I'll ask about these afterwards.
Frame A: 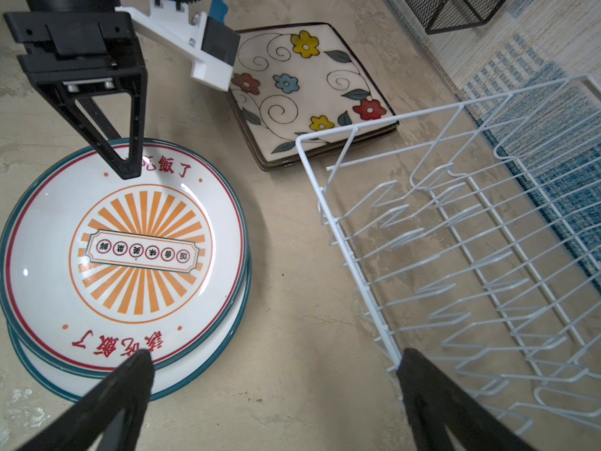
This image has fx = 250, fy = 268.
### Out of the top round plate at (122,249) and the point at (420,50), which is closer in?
top round plate at (122,249)

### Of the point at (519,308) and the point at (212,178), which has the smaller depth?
point at (212,178)

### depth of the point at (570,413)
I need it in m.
0.324

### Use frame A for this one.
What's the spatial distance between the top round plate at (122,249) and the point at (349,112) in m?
0.328

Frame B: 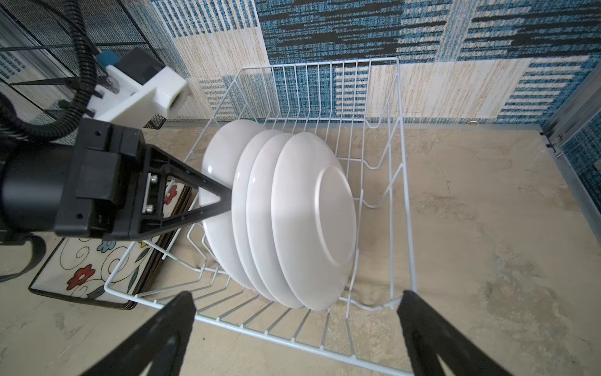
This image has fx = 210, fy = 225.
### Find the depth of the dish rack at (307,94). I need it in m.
0.496

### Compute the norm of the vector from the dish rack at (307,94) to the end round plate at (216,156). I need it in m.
0.352

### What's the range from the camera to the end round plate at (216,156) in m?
0.207

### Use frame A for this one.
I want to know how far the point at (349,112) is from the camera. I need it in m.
0.369

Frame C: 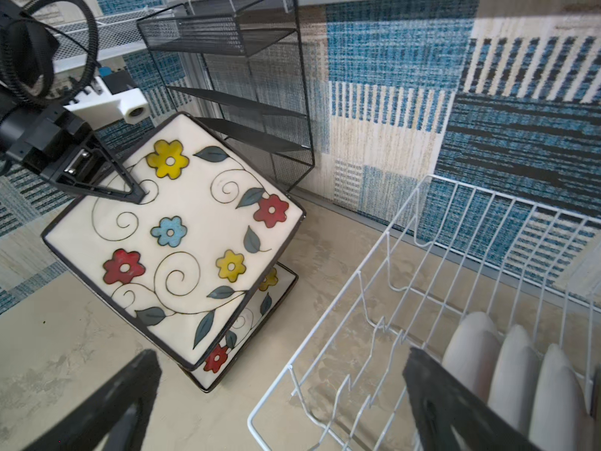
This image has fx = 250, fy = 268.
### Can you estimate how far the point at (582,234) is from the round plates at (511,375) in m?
0.328

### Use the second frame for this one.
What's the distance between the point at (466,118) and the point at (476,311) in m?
0.362

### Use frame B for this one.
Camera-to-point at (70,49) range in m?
0.520

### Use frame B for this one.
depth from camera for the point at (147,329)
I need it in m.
0.071

